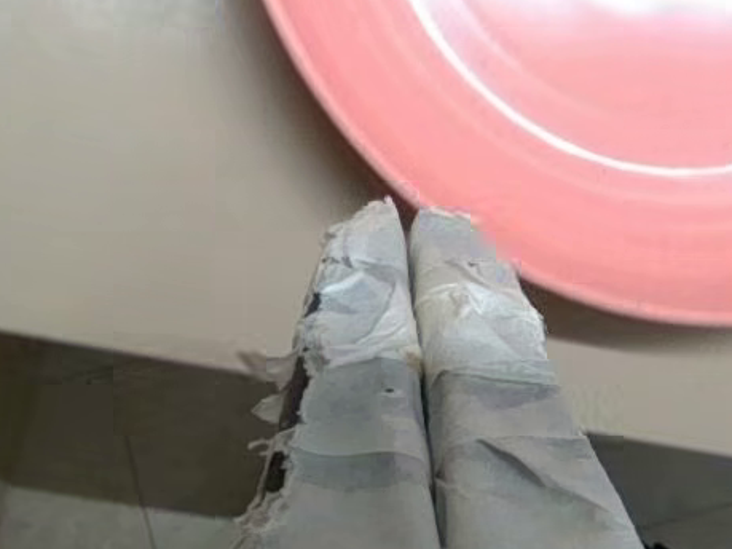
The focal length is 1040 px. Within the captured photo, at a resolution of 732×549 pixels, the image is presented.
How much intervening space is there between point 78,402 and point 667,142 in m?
0.967

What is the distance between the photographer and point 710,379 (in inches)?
9.09

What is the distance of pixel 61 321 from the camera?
20.6 cm

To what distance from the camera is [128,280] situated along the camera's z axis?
208 mm

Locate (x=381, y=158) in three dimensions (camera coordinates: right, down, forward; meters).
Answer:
(0.003, -0.021, 0.189)

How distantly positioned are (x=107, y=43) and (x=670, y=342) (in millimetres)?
135

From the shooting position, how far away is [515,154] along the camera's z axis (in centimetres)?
21.2

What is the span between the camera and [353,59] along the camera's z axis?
199 mm

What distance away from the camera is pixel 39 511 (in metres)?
1.099

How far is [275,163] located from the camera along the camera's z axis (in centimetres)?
21.2

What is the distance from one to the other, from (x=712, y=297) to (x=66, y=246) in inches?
5.04

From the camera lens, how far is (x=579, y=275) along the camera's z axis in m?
0.197

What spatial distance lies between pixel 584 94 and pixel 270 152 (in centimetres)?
6.8

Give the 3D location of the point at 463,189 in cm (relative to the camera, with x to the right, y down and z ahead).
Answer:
(1.8, -1.6, 20.0)

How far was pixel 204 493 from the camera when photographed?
1125 millimetres

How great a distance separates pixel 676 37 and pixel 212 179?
103 millimetres

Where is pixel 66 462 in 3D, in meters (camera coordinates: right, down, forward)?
(-0.327, 0.205, 1.100)

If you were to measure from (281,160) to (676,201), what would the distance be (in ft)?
0.270
